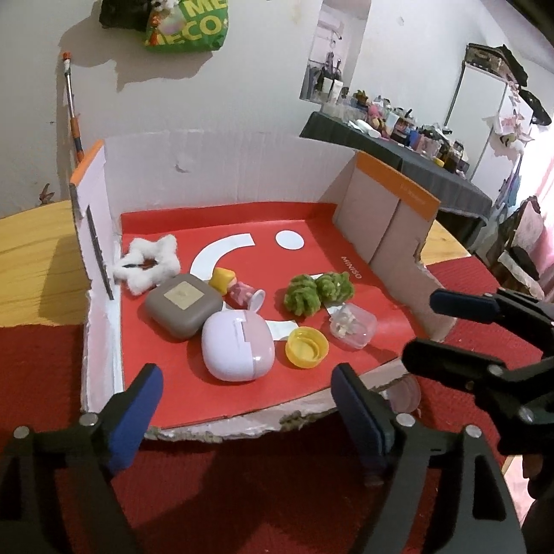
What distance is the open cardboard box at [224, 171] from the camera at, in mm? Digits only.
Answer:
241
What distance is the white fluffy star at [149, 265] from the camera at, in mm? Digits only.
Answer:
218
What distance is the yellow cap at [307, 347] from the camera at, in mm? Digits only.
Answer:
184
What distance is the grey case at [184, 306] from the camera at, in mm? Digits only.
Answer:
178
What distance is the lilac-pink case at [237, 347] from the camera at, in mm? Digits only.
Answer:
154
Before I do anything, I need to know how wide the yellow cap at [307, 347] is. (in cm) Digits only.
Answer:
3.0
